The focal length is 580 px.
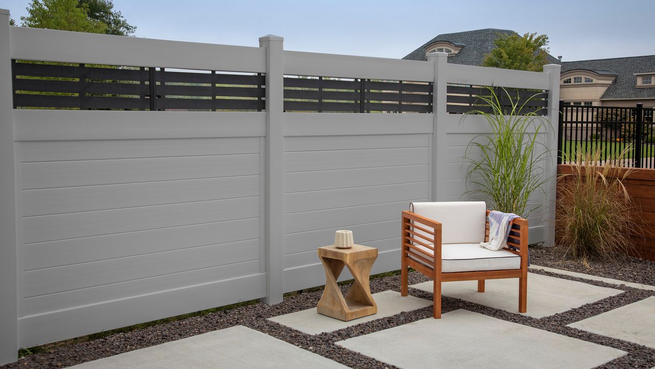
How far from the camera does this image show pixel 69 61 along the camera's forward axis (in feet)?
11.0

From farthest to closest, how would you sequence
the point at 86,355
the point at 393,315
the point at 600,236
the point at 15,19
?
1. the point at 15,19
2. the point at 600,236
3. the point at 393,315
4. the point at 86,355

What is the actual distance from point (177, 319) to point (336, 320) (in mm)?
1087

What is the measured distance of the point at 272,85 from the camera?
4219 mm

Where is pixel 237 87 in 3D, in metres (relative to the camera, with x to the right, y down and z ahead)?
(-0.64, -0.68, 4.11)

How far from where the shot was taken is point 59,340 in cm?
343

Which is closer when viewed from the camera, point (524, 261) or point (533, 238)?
point (524, 261)

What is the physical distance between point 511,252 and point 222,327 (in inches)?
82.2

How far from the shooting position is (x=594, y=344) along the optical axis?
11.5ft

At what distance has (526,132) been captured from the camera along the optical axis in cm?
617

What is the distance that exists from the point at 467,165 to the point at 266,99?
2.49m

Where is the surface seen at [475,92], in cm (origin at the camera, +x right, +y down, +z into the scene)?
(148, -92, 583)

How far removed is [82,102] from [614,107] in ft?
20.5

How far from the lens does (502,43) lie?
31.4 m

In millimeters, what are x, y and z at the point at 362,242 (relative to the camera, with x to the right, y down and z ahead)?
(300, 497, 4980)

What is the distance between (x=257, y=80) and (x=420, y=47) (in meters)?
36.4

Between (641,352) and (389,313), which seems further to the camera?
(389,313)

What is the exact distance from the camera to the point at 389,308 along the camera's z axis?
4254 mm

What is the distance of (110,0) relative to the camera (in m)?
32.1

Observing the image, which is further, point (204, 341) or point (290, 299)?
point (290, 299)

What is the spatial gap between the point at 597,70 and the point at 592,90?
1.56 meters

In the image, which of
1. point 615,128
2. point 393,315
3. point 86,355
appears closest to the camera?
point 86,355

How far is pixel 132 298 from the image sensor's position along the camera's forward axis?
12.2 feet
